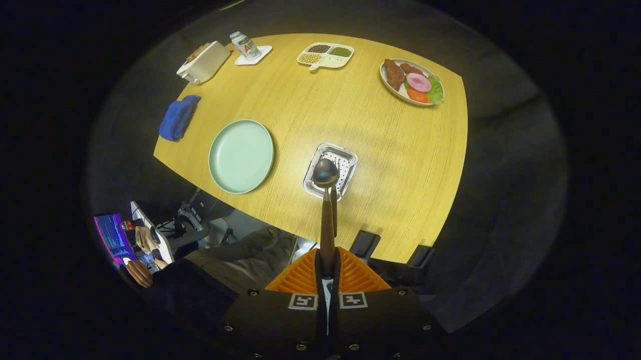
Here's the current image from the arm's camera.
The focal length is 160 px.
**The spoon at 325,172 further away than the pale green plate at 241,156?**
No.

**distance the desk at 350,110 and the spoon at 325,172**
27.9 cm.

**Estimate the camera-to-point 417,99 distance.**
32.4 cm.

